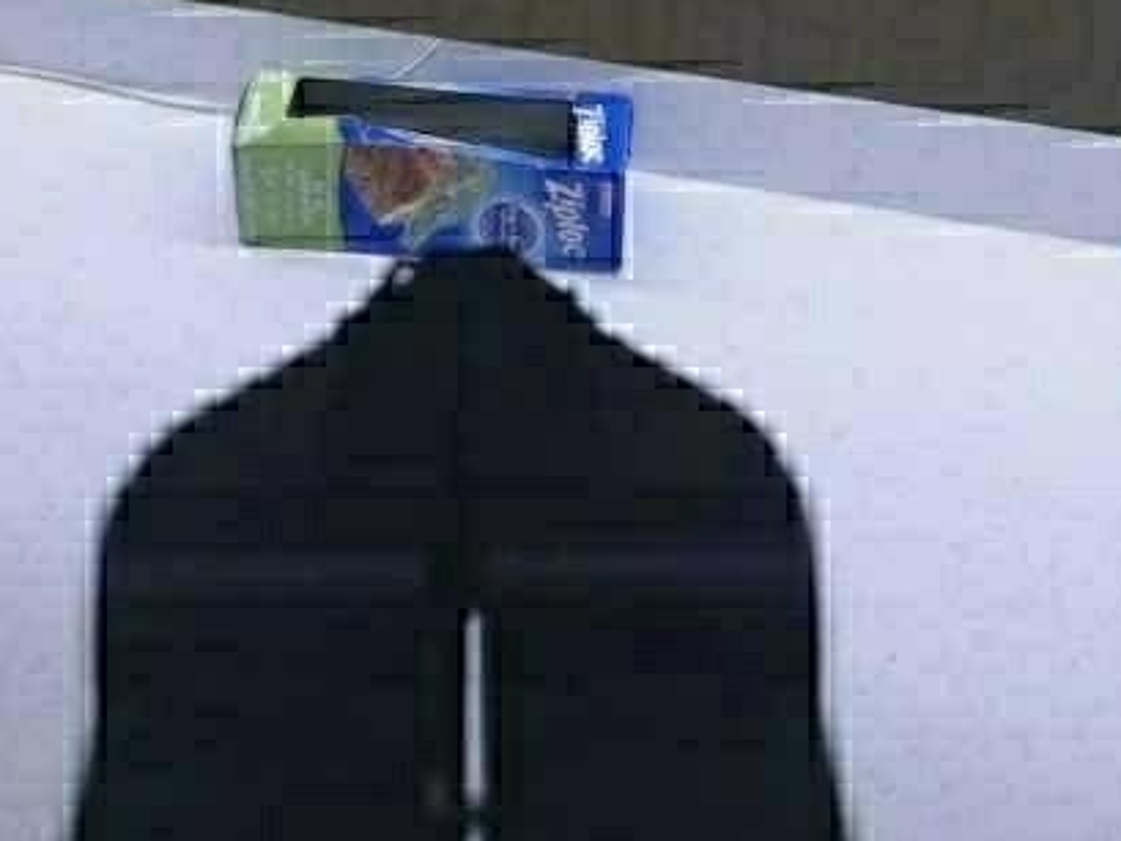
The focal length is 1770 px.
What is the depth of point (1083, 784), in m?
0.604
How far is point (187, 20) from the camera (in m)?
0.813
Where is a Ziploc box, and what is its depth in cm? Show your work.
Location: (343, 165)
Endpoints: (233, 155), (624, 183)
Size in the image = sqrt((624 - 233)^2 + (183 - 155)^2) = 392 px
Actual size: about 16.7 cm
Depth = focal length * actual size / size in the image = 1770 * 16.7 / 392 = 75.4 cm
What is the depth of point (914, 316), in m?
0.763
